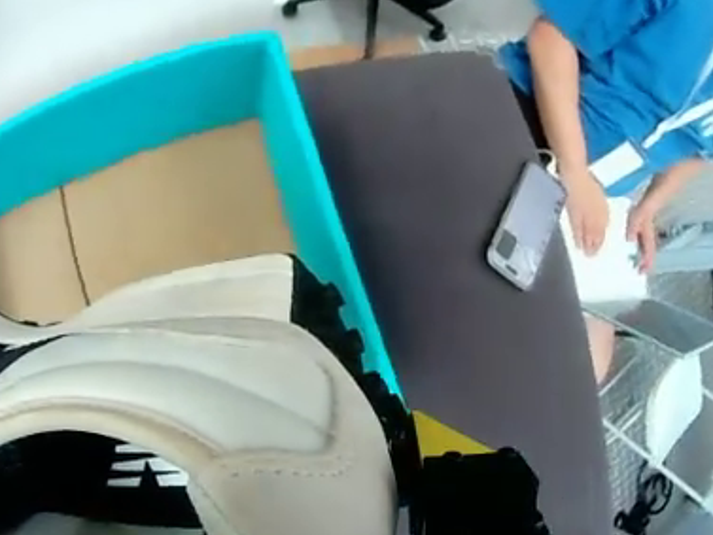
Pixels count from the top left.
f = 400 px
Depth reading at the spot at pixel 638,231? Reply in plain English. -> Depth: 71.8 cm.
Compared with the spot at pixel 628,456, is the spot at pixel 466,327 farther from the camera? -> No.
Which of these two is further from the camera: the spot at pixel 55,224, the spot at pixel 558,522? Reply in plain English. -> The more distant is the spot at pixel 558,522.
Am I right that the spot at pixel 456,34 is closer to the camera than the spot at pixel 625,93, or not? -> No.
